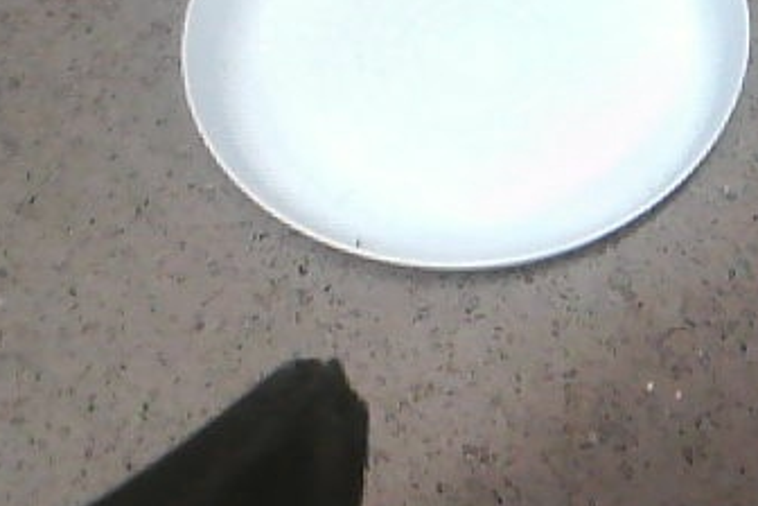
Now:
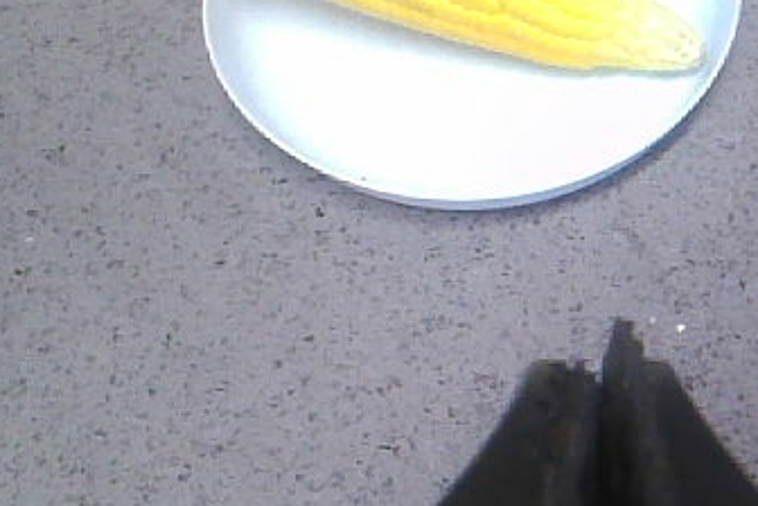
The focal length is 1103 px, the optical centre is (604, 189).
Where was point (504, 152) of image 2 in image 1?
[495, 204]
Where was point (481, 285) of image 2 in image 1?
[471, 349]
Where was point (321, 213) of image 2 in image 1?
[304, 271]
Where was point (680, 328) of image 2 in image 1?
[678, 395]
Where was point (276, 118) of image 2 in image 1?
[255, 170]
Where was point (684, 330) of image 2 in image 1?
[683, 397]
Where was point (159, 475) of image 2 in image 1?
out of view
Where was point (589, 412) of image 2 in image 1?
on the gripper
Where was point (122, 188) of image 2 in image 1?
[96, 244]
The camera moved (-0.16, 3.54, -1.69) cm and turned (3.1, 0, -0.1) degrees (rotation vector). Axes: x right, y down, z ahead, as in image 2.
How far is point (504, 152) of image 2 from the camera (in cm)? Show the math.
Match in image 1: (495, 204)
Lens distortion: small
Corrected for the turn = (495, 204) rotated by (-3.1, 0, 0.1) degrees = (495, 264)
Disparity in y = 264 − 152 = 112 px
Pixels from centre = 264 − 189 = 75 px
Depth = (focal length × move down − pixels from centre × move ahead) ÷ disparity = (1103 × 3.54 − 75 × (-1.69)) ÷ 112 = (3904.62 − (-126.75)) ÷ 112 = 4031.37 ÷ 112 = 36.0 cm
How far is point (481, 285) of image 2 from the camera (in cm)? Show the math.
Match in image 1: (471, 349)
Lens distortion: small
Corrected for the turn = (471, 349) rotated by (-3.1, 0, 0.1) degrees = (469, 410)
Disparity in y = 410 − 285 = 125 px
Pixels from centre = 410 − 189 = 221 px
Depth = (focal length × move down − pixels from centre × move ahead) ÷ disparity = (1103 × 3.54 − 221 × (-1.69)) ÷ 125 = (3904.62 − (-373.49)) ÷ 125 = 4278.11 ÷ 125 = 34.2 cm
